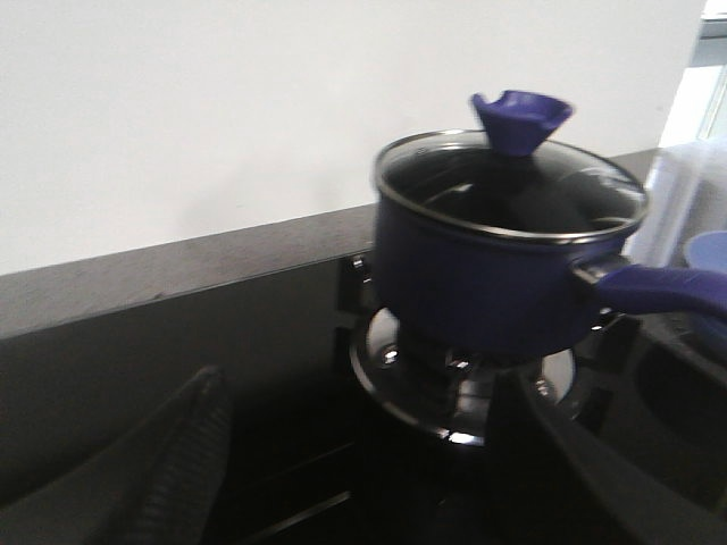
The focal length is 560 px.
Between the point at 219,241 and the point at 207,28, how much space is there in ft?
0.641

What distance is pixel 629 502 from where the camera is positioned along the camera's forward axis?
69 mm

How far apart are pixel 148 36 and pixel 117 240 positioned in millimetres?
183

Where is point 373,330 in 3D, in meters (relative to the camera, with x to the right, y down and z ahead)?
(0.007, 0.063, 0.433)

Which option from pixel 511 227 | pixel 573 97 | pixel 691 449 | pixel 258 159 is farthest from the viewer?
pixel 573 97

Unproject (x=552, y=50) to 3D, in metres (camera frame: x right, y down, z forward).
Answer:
(0.226, -0.239, 0.677)

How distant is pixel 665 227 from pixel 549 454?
0.627 meters

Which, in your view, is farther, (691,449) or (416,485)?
(691,449)

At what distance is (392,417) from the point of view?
1.210 ft

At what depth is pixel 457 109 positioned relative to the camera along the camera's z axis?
647 mm

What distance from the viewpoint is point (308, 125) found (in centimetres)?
56.3

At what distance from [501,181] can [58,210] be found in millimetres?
374

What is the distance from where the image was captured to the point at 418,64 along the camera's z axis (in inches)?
23.36

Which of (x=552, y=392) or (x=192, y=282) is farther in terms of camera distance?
(x=192, y=282)

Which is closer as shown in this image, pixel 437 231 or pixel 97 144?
pixel 437 231

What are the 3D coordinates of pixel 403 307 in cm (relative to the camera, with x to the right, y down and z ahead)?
(2.5, 3.6, 34.8)

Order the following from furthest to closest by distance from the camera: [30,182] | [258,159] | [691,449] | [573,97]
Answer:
[573,97]
[258,159]
[30,182]
[691,449]

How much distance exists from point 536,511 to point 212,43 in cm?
47.6

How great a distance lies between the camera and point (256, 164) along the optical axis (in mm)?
554

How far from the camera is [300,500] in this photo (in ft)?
1.037

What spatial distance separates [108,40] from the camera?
441 millimetres

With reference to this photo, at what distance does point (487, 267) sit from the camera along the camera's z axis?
303mm
